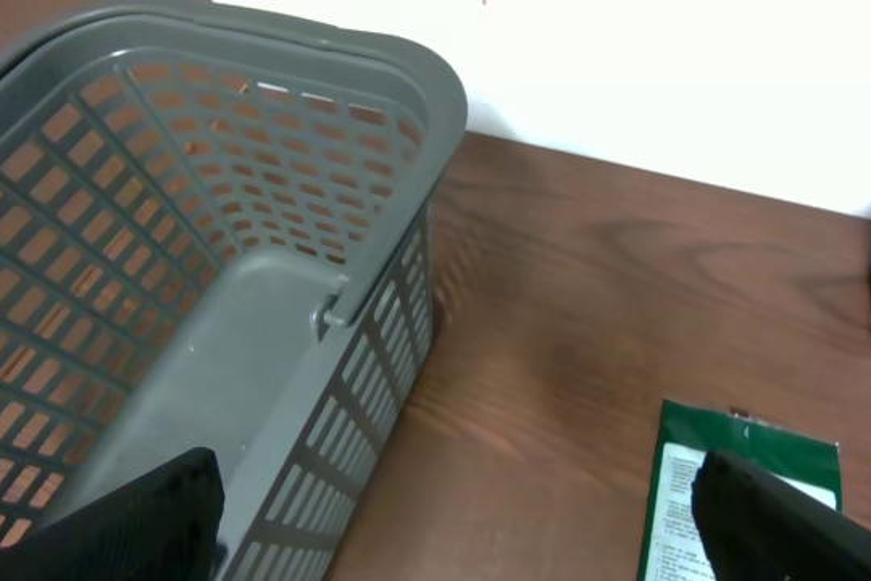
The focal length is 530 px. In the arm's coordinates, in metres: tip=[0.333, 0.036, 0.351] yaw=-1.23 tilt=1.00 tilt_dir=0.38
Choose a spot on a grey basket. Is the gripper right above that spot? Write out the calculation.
Grey basket: pixel (341, 97)
Spot straight below the gripper: (479, 576)
Offset right in the image ≈ -0.077 m
Offset up in the image ≈ 0.249 m
Image right, in the arm's axes = (cos(yaw), sin(yaw)) = (cos(-1.23), sin(-1.23)) = (0.334, -0.942)
Image up, in the arm's axes = (-sin(yaw), cos(yaw)) = (0.942, 0.334)
Move = offset right · image right + offset up · image up = -0.077 · (0.334, -0.942) + 0.249 · (0.942, 0.334) = (0.209, 0.156) m
Target = tip + move = (0.333, 0.036) + (0.209, 0.156) = (0.542, 0.192) m
Length of the move = √(0.209² + 0.156²) = 0.261 m
Lined up (within 0.02 m)? 0.261 ≥ 0.02, so no
